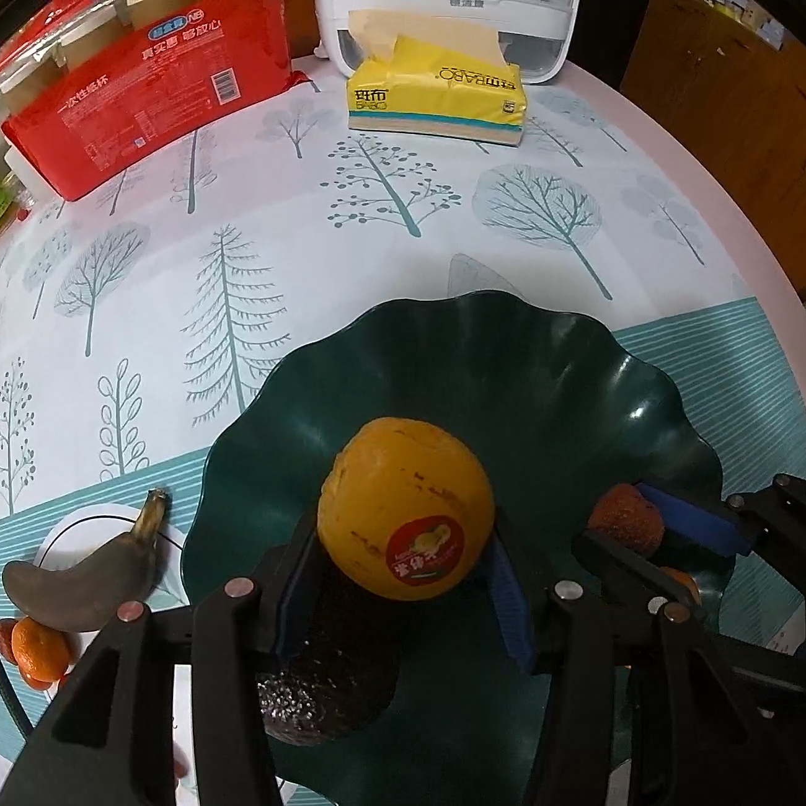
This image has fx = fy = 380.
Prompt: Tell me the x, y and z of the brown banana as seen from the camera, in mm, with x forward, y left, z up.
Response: (129, 128, -64)

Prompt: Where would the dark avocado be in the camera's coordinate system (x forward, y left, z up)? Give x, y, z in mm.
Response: (91, 18, -79)

